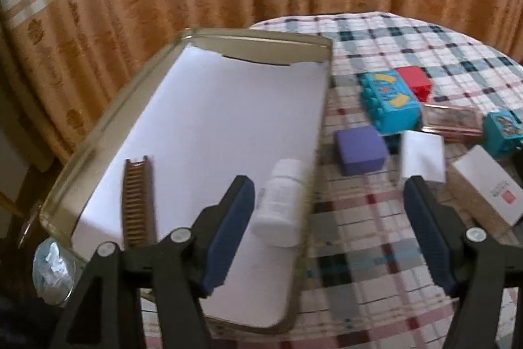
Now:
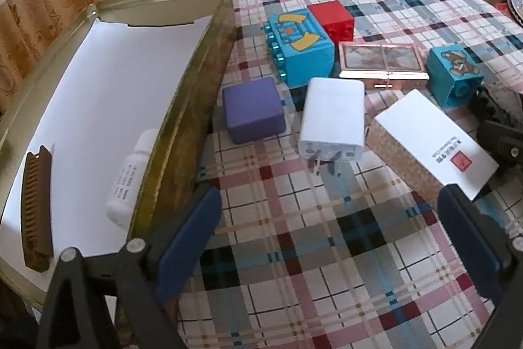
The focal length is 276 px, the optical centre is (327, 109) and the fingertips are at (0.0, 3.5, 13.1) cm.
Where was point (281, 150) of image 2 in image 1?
[381, 183]
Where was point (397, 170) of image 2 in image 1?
[464, 202]
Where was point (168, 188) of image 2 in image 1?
[309, 208]
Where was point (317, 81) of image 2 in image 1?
[410, 133]
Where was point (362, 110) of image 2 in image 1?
[443, 158]
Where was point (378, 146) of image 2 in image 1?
[452, 184]
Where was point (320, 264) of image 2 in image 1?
[412, 266]
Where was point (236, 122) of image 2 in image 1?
[352, 160]
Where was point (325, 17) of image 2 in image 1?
[411, 80]
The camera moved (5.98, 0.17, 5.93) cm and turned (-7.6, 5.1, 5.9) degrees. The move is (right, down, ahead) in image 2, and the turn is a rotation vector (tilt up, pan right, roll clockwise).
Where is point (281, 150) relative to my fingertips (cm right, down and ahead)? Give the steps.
In image 1: (381, 183)
Lens distortion: small
Corrected for the turn = (381, 183) rotated by (7.6, -5.1, -5.9) degrees = (360, 140)
Shift in x = 360 − 281 = 79 px
Pixels from centre = 360 − 327 = 33 px
Depth = (focal length × move right − pixels from centre × move ahead) ÷ shift = (276 × 5.98 − 33 × 5.93) ÷ 79 = (1650.48 − 195.69) ÷ 79 = 1454.79 ÷ 79 = 18.4 cm
Right of the camera = (x − centre x) × depth ÷ focal length = (281 − 327) × 18.4 ÷ 276 = -3.1 cm
Down from the camera = (y − centre y) × depth ÷ focal length = (150 − 109) × 18.4 ÷ 276 = 2.7 cm
From the fingertips = (right, down, depth) − fingertips = (-3.1, 2.7, 18.4) − (0.0, 3.5, 13.1) = (-3.1, -0.8, 5.3) cm
Between the fingers? no
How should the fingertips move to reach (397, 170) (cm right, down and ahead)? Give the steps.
In image 1: (464, 202)
Lens distortion: too large to triangulate
Estimated depth ≈ 16.3 cm
Right of the camera ≈ 4.3 cm
Down from the camera ≈ 3.8 cm
From the fingertips = (right, down, depth) − fingertips = (4.3, 3.8, 16.3) − (0.0, 3.5, 13.1) = (4.3, 0.3, 3.2) cm
Between the fingers? no
